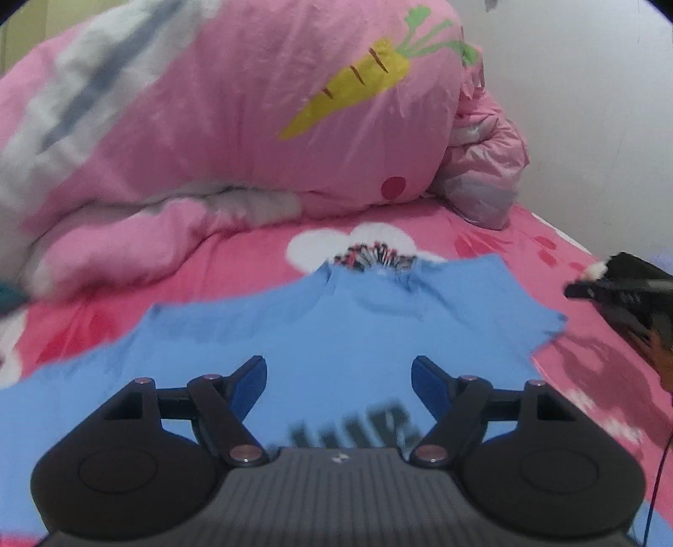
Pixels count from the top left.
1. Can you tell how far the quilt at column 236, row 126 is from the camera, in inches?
13.1 inches.
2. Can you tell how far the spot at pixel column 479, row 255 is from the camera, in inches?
18.2 inches.
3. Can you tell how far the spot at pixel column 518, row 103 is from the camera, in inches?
44.0 inches.
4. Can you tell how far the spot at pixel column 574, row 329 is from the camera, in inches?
13.1 inches.
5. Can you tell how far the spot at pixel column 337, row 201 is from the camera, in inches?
18.3 inches.
